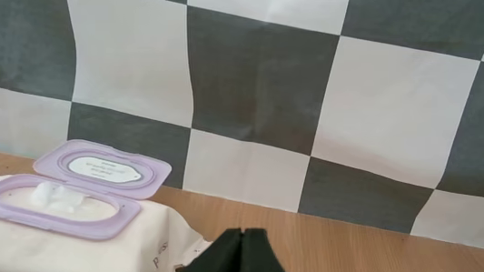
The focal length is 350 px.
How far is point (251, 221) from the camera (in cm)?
43.4
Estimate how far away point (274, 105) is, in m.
0.407
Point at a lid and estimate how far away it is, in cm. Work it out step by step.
Location: (89, 165)
Edge pixels: (47, 154), (161, 184)
Span in the image = sqrt((161 - 47)^2 + (184 - 154)^2) = 118 px
Actual span ≈ 11.1 cm
Depth = focal length * actual span / span in the image = 350 * 11.1 / 118 = 32.9 cm
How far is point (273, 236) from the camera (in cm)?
41.3
